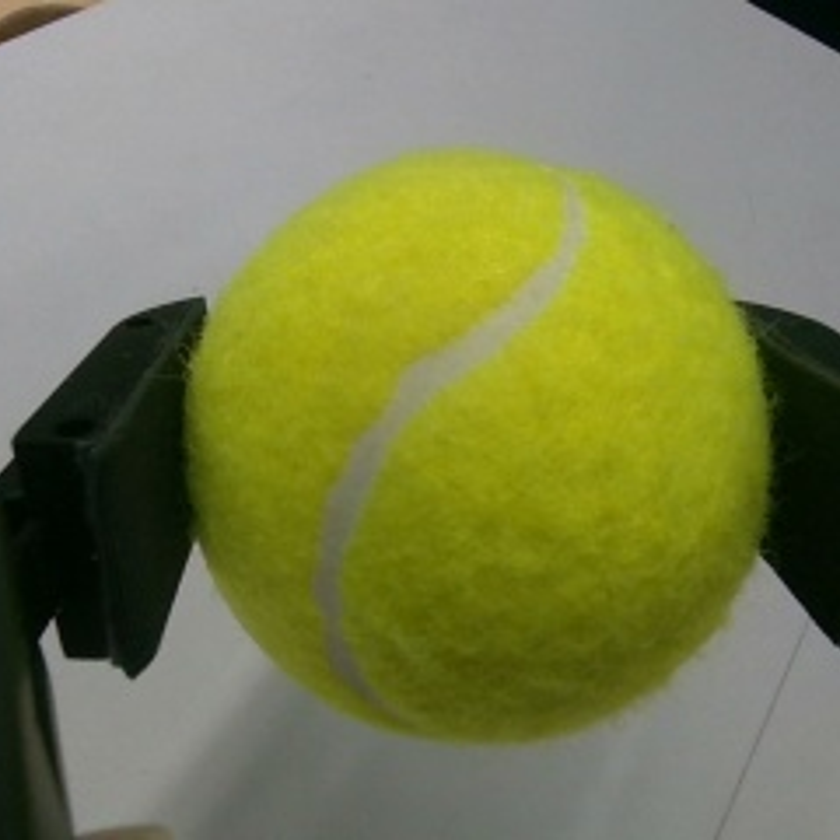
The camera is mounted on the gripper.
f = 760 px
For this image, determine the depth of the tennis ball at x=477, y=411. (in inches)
~2.9 inches
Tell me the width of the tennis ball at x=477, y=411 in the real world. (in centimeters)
~6.6 centimeters
